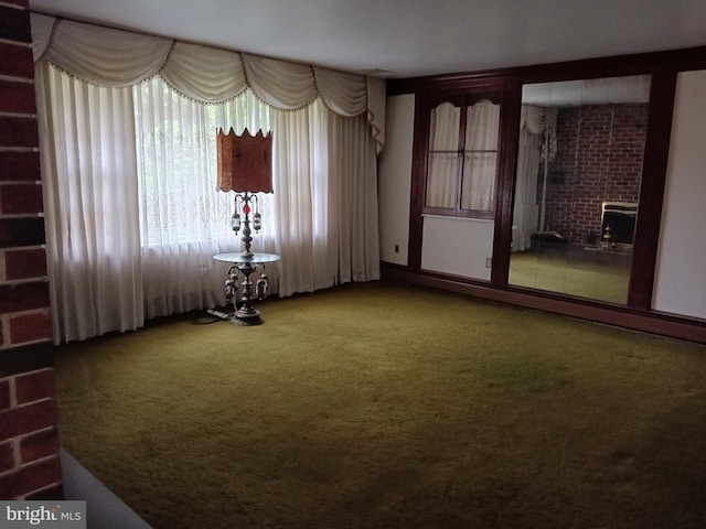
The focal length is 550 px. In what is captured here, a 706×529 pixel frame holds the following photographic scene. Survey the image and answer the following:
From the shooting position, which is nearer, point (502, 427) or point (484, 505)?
point (484, 505)

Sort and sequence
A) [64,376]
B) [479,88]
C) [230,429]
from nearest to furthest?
[230,429] < [64,376] < [479,88]

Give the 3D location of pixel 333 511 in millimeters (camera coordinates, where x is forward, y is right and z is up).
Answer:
(2139, -75, -965)

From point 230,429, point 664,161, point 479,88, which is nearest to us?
point 230,429

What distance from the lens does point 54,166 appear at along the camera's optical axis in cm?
381

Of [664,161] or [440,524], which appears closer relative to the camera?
[440,524]

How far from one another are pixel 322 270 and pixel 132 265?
2.08 meters

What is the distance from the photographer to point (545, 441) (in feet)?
8.96

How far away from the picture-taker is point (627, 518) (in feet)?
7.03

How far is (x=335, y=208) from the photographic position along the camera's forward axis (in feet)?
19.3

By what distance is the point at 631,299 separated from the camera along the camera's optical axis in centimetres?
473

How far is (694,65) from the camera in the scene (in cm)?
428

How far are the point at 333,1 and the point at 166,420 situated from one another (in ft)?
8.27

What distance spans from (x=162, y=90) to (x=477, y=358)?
3208mm

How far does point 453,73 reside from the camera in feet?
18.4

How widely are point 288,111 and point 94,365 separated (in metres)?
2.93

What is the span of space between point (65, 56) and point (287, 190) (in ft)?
7.23

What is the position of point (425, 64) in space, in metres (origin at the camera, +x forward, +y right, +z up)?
(5.18, 0.68, 1.89)

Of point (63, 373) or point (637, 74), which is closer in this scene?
point (63, 373)

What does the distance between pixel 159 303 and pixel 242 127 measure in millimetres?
1730

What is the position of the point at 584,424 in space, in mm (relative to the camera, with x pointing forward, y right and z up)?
(2916, 1228, -853)

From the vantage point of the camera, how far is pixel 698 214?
172 inches

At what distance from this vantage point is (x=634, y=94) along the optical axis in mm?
4590
